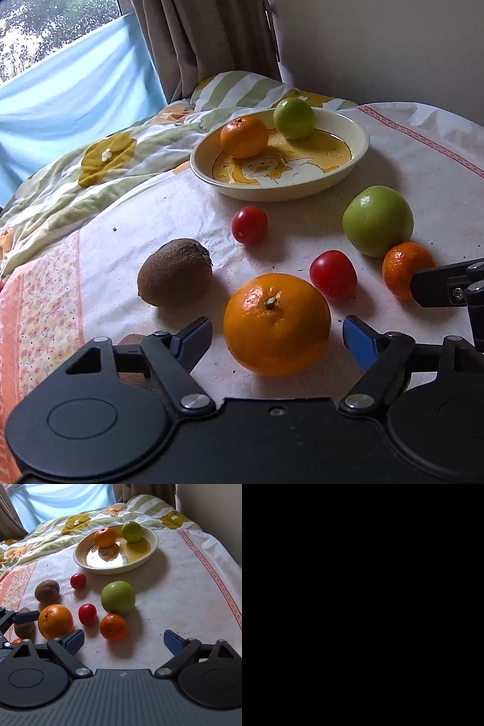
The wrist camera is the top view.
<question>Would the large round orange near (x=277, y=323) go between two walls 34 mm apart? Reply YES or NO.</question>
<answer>NO</answer>
